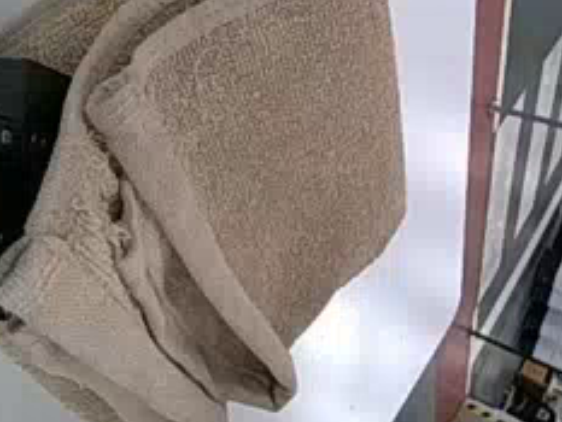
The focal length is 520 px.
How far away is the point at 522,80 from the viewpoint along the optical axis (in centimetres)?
337.7

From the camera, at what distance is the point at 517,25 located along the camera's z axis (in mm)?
2911

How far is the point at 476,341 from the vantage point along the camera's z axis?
5.145 m

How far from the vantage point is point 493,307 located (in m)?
5.220

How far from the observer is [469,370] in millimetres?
5346

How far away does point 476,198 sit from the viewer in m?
3.425

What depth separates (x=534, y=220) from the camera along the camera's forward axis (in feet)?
17.653

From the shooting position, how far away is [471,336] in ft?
15.806

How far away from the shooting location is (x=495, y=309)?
211.25 inches
